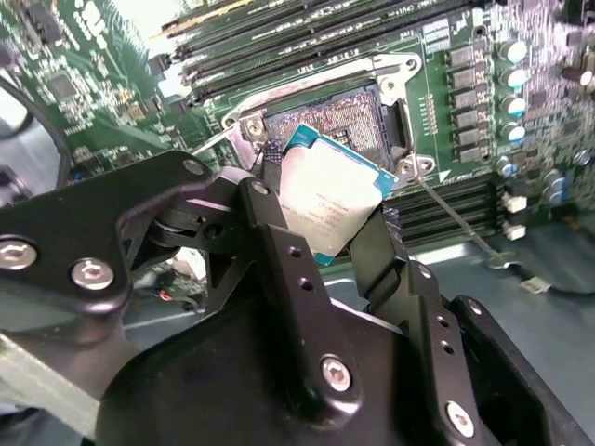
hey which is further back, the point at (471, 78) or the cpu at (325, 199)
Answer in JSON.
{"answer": "point at (471, 78)"}
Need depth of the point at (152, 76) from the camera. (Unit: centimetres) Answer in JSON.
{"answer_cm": 18.1}
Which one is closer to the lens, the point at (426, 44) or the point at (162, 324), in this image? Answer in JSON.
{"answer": "point at (426, 44)"}
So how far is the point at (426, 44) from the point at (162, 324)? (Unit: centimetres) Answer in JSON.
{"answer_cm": 24.6}
